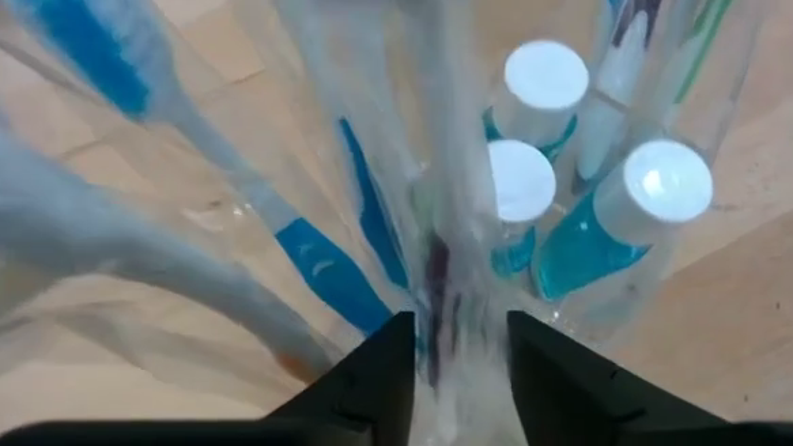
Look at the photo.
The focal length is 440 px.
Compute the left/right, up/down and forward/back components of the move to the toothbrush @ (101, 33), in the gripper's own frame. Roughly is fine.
0.18 m left; 0.08 m up; 0.16 m forward
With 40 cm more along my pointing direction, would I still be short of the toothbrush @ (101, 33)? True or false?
False
